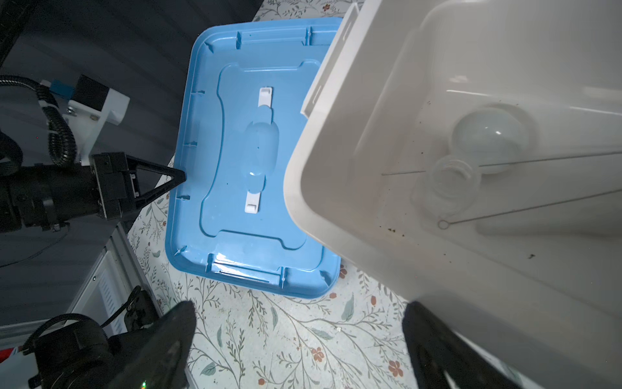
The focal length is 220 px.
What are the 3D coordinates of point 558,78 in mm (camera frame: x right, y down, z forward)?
(237, -95, 199)

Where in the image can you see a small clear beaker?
(451, 178)

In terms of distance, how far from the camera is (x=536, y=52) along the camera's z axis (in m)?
0.190

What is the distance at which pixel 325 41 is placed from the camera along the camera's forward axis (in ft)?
0.931

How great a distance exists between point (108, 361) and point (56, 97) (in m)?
0.317

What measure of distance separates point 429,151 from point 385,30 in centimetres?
15.9

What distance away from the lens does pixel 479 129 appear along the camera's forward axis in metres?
0.230

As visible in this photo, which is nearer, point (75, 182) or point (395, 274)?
point (395, 274)

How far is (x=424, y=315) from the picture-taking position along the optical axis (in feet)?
0.277

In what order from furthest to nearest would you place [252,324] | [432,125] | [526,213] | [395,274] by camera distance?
[252,324], [432,125], [526,213], [395,274]

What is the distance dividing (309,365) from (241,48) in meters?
0.411

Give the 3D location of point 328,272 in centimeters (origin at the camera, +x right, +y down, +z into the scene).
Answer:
(3.5, 9.1, 25.7)

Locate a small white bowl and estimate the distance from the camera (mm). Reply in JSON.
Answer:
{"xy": [488, 135], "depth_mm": 226}

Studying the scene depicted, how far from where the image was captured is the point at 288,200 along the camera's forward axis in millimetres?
137

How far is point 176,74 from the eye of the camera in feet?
1.616

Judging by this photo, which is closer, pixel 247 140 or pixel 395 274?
pixel 395 274

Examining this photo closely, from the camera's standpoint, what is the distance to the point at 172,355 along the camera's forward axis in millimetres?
77

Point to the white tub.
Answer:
(336, 208)

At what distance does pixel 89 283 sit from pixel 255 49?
2.162 feet

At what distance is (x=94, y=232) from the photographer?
52.8 centimetres
